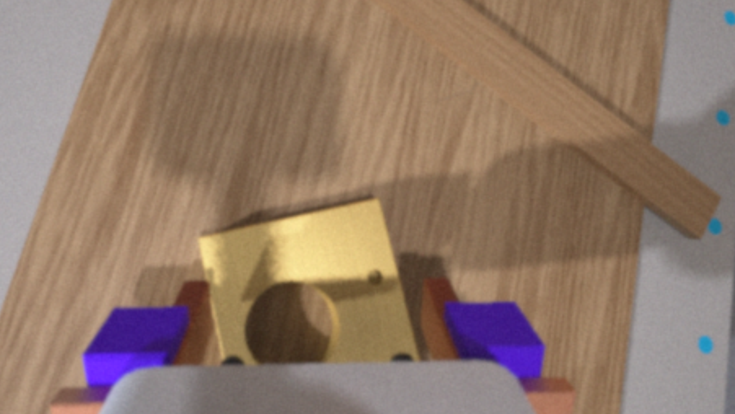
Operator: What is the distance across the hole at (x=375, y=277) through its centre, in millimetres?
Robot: 5
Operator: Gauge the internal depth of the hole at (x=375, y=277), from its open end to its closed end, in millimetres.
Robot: 6
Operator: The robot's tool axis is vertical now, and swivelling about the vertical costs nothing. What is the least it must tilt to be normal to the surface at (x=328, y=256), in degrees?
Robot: 0
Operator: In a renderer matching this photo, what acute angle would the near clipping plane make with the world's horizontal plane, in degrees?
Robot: 16
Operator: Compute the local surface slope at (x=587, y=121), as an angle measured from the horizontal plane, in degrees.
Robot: 0
